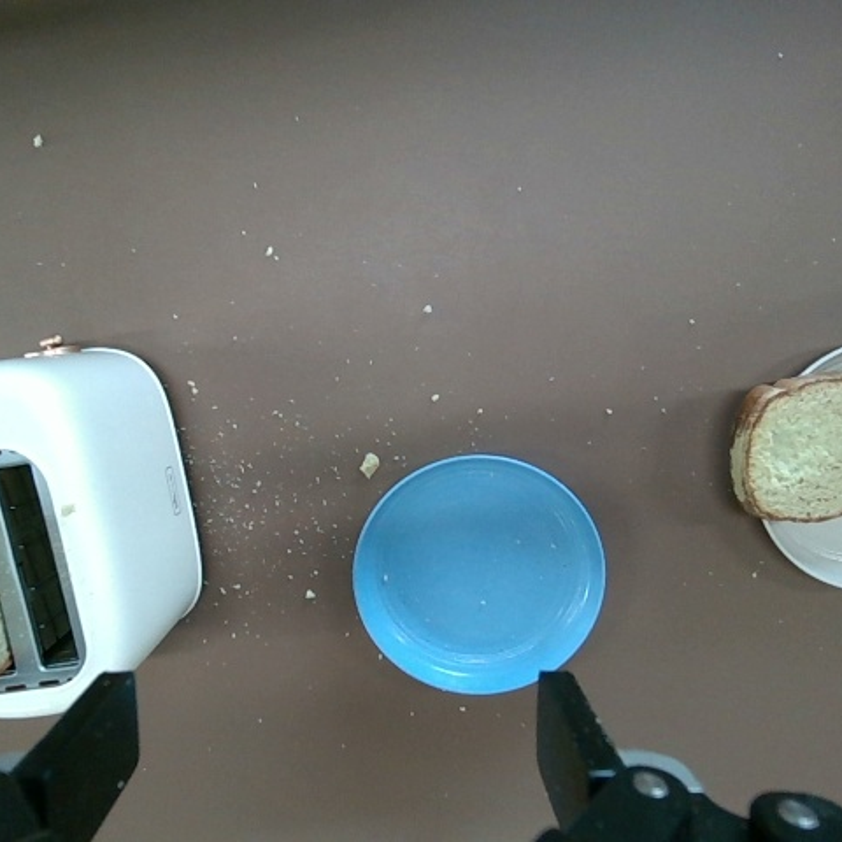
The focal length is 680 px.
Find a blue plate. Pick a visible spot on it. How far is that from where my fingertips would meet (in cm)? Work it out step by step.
Where the fingertips would meet: pixel (340, 685), depth: about 16.4 cm
Blue plate: pixel (479, 577), depth: about 55.3 cm
Ahead = object depth - fingertip depth = 55.3 - 16.4 = 38.9 cm
Right of the fingertips: about 8.9 cm
Down from the fingertips: about 5.9 cm
Straight-line distance = sqrt(ahead^2 + right^2 + down^2) = sqrt(38.9^2 + 8.9^2 + 5.9^2) = 40.3 cm
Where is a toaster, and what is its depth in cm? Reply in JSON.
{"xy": [58, 439], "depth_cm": 39.4}
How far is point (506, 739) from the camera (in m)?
0.579
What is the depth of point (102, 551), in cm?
40.8
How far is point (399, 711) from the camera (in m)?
0.581
